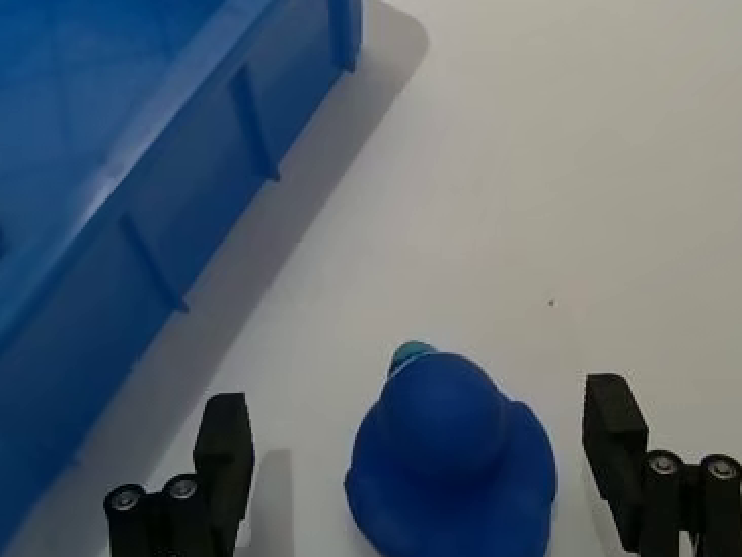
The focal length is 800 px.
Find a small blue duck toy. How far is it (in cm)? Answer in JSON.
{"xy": [449, 485], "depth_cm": 16.3}
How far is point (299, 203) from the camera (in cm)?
23.6
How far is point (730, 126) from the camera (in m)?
0.252
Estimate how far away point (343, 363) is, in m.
0.210
